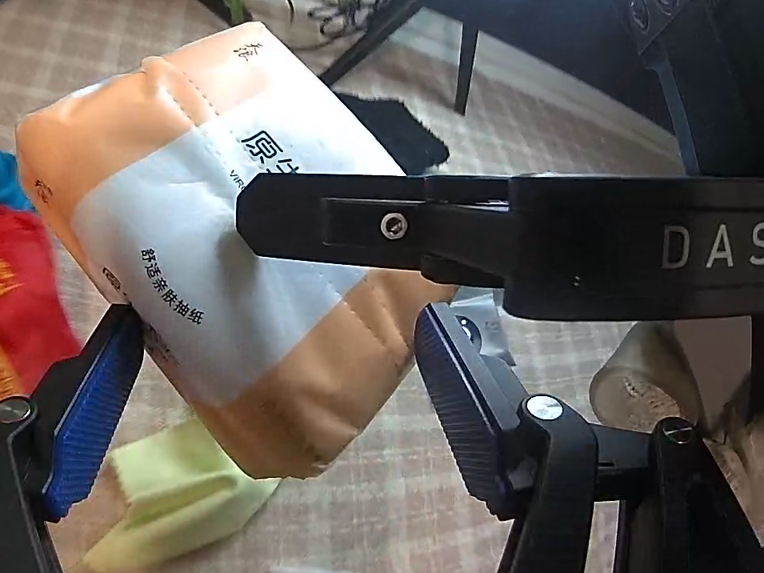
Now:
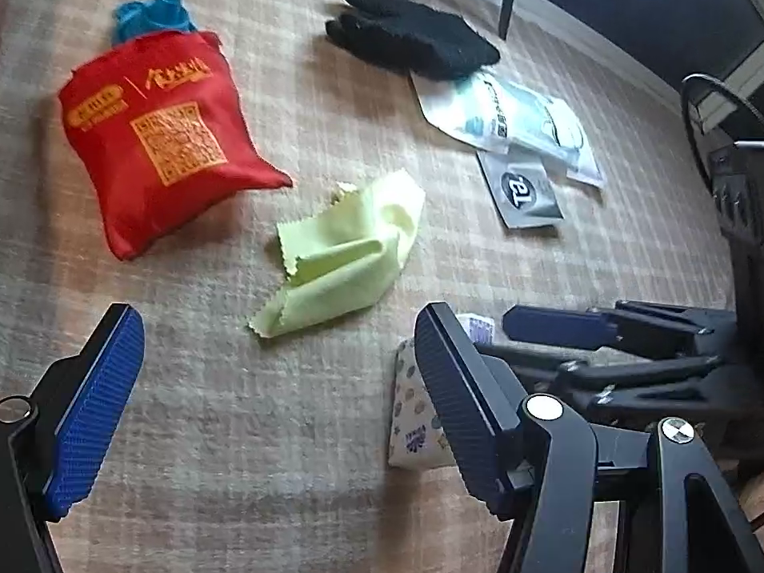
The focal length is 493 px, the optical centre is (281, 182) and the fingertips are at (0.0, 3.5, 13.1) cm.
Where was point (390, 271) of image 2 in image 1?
[254, 501]
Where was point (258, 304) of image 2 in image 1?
[95, 537]
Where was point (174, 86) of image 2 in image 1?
out of view
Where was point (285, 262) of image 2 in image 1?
[124, 493]
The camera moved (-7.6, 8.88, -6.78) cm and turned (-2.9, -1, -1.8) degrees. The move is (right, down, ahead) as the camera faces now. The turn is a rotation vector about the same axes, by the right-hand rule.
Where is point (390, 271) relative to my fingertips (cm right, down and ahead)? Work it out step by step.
Match in image 1: (254, 501)
Lens distortion: too large to triangulate
Depth ≈ 27.1 cm
Right of the camera ≈ 6.2 cm
Down from the camera ≈ 5.0 cm
From the fingertips = (right, down, depth) − fingertips = (6.2, 5.0, 27.1) − (0.0, 3.5, 13.1) = (6.2, 1.5, 14.0) cm
Would the fingertips close on that exact spot? no
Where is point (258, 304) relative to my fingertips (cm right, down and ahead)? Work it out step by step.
Match in image 1: (95, 537)
Lens distortion: too large to triangulate
Depth ≈ 24.8 cm
Right of the camera ≈ -1.2 cm
Down from the camera ≈ 6.3 cm
From the fingertips = (right, down, depth) − fingertips = (-1.2, 6.3, 24.8) − (0.0, 3.5, 13.1) = (-1.2, 2.8, 11.7) cm
Would the fingertips close on that exact spot? no
